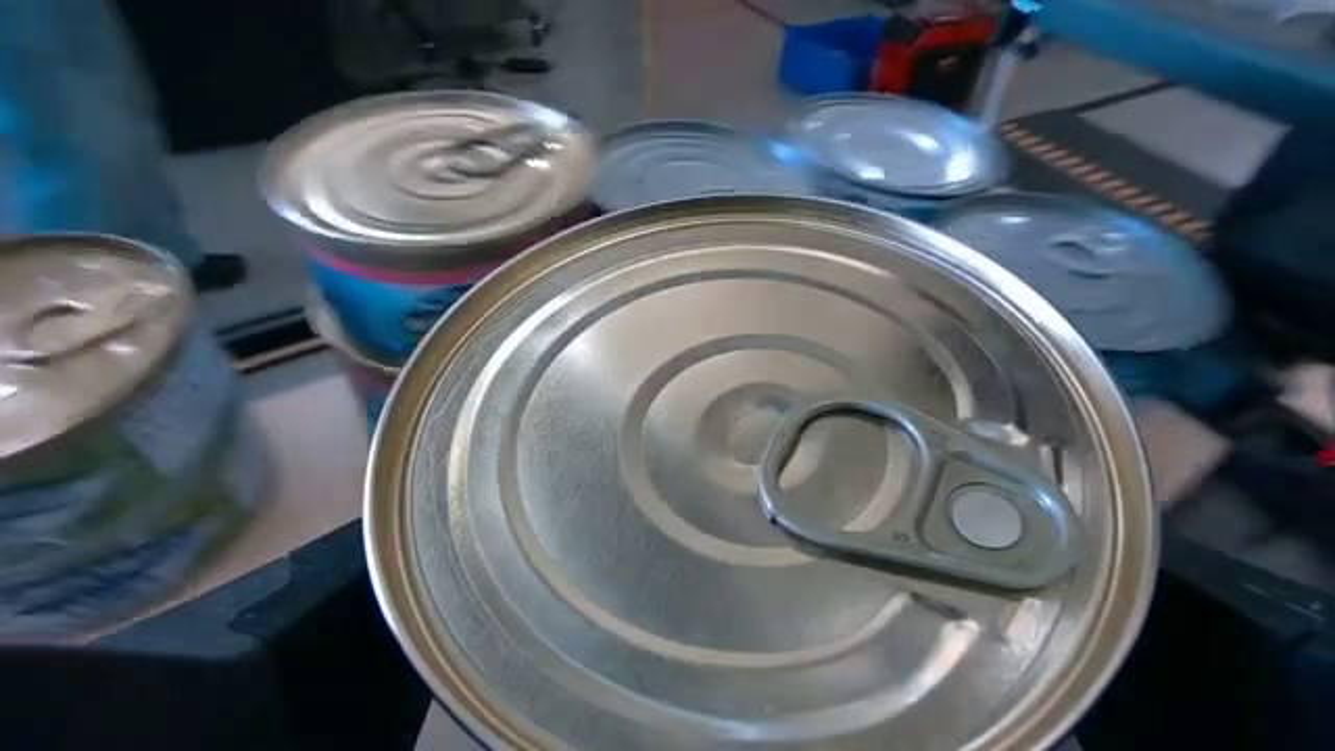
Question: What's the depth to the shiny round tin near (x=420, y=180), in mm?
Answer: 183

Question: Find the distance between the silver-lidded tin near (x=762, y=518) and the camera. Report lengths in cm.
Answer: 7.9

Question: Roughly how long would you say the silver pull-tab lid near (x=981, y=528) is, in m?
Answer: 0.035

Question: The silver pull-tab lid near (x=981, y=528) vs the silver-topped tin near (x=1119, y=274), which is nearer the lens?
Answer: silver pull-tab lid

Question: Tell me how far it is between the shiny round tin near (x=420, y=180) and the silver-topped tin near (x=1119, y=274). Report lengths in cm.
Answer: 21.5

